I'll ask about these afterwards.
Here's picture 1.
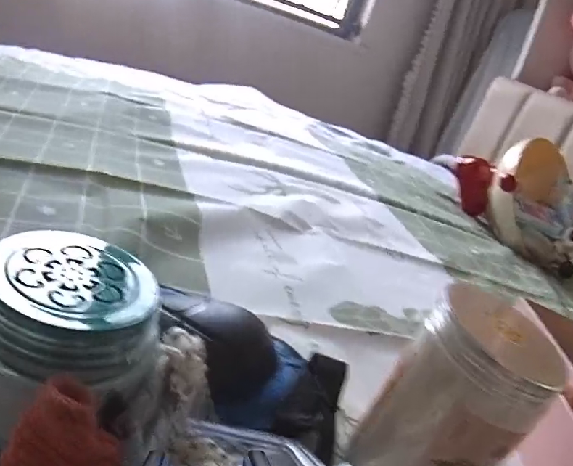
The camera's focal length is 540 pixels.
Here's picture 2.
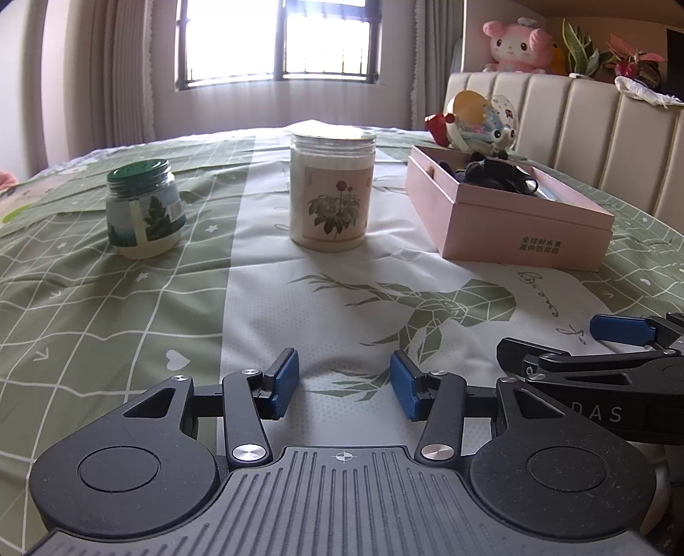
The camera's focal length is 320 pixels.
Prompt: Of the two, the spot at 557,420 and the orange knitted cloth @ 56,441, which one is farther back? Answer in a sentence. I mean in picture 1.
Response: Checking the spot at 557,420 against the orange knitted cloth @ 56,441, the farther from the camera turns out to be the spot at 557,420.

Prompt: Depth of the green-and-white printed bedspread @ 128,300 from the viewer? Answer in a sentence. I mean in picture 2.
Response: Measured from the camera, the green-and-white printed bedspread @ 128,300 is 194 millimeters away.

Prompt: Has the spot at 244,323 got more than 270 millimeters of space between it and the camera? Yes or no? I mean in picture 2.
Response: no

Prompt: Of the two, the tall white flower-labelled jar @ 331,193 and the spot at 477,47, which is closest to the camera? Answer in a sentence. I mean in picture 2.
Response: Between the tall white flower-labelled jar @ 331,193 and the spot at 477,47, the one more in the foreground is the tall white flower-labelled jar @ 331,193.

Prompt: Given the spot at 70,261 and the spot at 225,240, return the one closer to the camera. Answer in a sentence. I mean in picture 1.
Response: Of the spot at 70,261 and the spot at 225,240, the shallower in depth is the spot at 70,261.

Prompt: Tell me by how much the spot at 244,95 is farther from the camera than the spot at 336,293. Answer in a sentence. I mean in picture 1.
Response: The additional distance from the camera to the spot at 244,95, beyond the spot at 336,293, is 726 millimeters.

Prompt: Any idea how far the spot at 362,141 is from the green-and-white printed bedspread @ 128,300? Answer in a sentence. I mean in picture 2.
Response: Going straight from the spot at 362,141 to the green-and-white printed bedspread @ 128,300 covers 215 millimeters.

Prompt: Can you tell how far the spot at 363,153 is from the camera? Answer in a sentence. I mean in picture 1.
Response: Seen from the camera, the spot at 363,153 lies at a depth of 1095 millimeters.

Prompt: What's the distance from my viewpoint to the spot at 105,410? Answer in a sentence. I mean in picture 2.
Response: The camera sees the spot at 105,410 at a depth of 115 millimeters.

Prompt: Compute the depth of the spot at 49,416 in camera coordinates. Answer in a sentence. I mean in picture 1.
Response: Looking through the camera, the spot at 49,416 is about 144 millimeters away.

